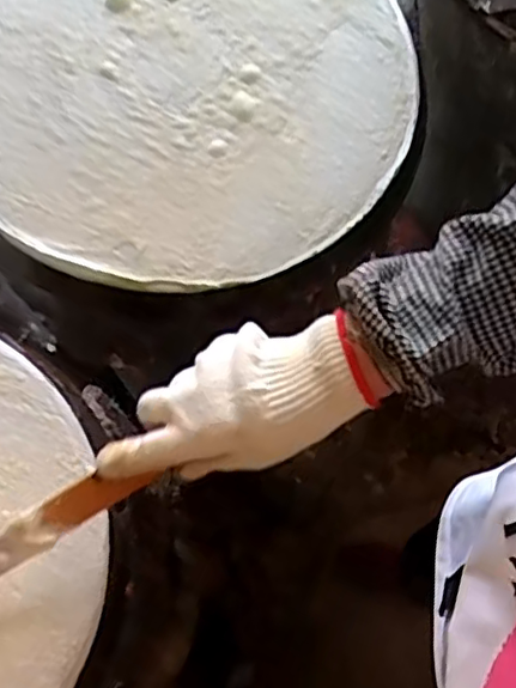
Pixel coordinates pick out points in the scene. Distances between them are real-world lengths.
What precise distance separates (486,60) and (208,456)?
52.2cm

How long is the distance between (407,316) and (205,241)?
0.22 metres

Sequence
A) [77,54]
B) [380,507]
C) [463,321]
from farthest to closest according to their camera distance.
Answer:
[380,507], [77,54], [463,321]

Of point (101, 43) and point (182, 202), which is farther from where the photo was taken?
point (101, 43)

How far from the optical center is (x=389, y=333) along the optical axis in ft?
1.31

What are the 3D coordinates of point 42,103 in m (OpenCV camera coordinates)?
(-0.172, -0.191, 0.651)

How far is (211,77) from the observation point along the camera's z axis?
2.138 feet

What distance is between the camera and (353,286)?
1.349 feet

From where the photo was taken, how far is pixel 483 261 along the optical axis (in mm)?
402

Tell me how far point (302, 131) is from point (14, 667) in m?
0.46

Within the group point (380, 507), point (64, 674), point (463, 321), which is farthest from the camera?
point (380, 507)

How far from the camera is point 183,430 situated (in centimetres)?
43.9

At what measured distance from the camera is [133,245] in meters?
0.59

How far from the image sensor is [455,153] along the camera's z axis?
35.87 inches

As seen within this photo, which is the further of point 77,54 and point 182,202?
point 77,54

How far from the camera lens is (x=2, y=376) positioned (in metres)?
0.56

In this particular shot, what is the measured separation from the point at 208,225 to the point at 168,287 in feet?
0.20

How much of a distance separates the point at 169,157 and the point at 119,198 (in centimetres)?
5.3

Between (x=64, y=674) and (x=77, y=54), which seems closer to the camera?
(x=64, y=674)

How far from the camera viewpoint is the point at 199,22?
26.75 inches

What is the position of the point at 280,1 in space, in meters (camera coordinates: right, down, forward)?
(0.024, -0.299, 0.695)

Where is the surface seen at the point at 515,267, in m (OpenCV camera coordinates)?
(0.141, -0.041, 0.393)

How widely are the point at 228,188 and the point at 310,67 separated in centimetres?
14.0
